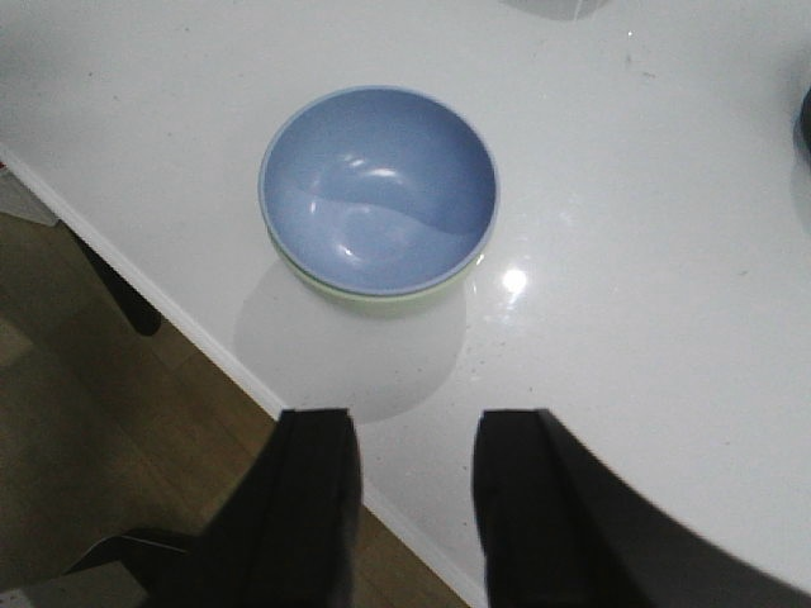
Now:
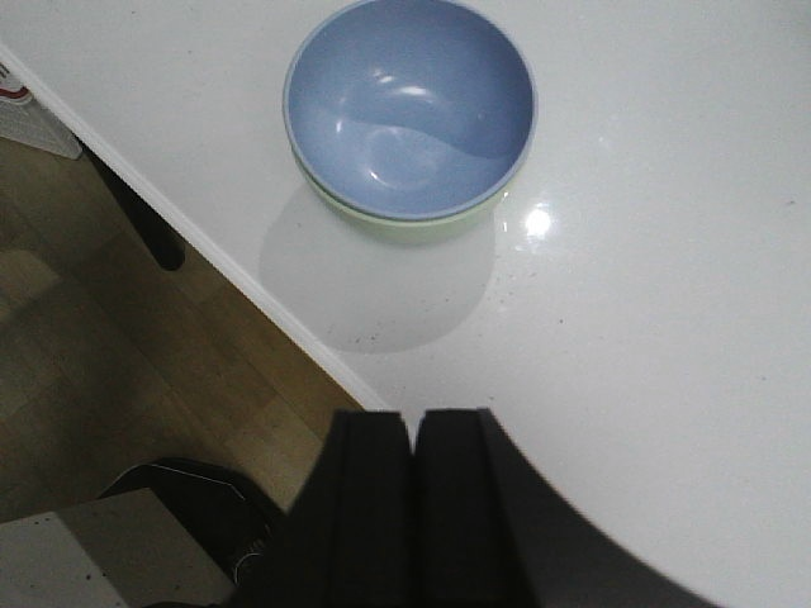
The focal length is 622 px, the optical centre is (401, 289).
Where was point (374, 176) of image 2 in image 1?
[347, 252]
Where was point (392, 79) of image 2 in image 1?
[363, 162]
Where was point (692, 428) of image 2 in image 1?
[658, 494]
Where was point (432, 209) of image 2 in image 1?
[404, 283]
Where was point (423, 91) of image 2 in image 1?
[393, 173]
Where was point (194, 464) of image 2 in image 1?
[167, 535]
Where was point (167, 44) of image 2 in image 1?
[149, 127]
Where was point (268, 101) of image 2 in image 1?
[245, 180]
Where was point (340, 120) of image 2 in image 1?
[314, 201]
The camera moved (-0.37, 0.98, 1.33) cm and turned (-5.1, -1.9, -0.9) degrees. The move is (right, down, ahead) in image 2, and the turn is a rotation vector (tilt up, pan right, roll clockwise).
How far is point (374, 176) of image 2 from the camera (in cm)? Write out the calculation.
Same point in image 1: (347, 252)
Lens distortion: small
Corrected for the turn = (347, 252) rotated by (5.1, 1.9, 0.9) degrees = (368, 195)
Shift in y = 195 − 176 = 19 px
Pixels from centre = 195 − 289 = -94 px
Depth = (focal length × move down − pixels from centre × move ahead) / shift = (622 × 0.98 − (-94) × 1.33) / 19 = (609.56 − (-125.02)) / 19 = 734.58 / 19 = 38.7 cm
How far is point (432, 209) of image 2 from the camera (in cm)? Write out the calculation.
Same point in image 1: (404, 283)
Lens distortion: small
Corrected for the turn = (404, 283) rotated by (5.1, 1.9, 0.9) degrees = (425, 228)
Shift in y = 228 − 209 = 19 px
Pixels from centre = 228 − 289 = -61 px
Depth = (focal length × move down − pixels from centre × move ahead) / shift = (622 × 0.98 − (-61) × 1.33) / 19 = (609.56 − (-81.13)) / 19 = 690.69 / 19 = 36.4 cm
